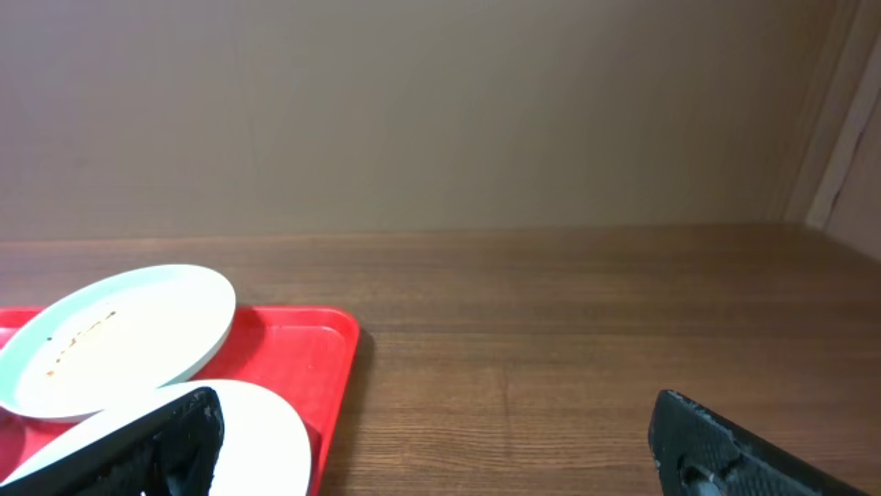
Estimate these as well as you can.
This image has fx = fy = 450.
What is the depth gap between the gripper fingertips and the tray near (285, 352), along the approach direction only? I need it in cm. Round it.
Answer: That'd be 25 centimetres.
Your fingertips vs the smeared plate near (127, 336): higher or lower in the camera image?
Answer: In the camera image, the fingertips appear lower than the smeared plate near (127, 336).
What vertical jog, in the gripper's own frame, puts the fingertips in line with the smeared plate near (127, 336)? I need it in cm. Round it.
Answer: Move 17 centimetres down.
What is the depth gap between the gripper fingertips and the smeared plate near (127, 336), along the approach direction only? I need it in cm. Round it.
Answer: That'd be 26 centimetres.
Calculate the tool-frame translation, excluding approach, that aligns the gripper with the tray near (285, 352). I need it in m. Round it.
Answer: It's 0.14 metres to the left and 0.18 metres down.
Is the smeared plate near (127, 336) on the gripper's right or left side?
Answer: It's left for the smeared plate near (127, 336).
